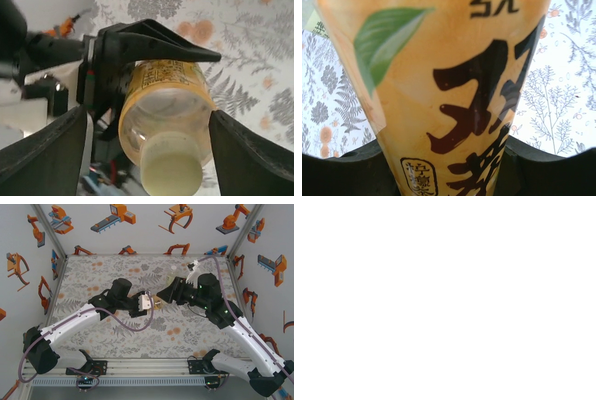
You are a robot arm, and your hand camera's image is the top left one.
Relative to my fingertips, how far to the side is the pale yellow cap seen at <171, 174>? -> 0.011 metres right
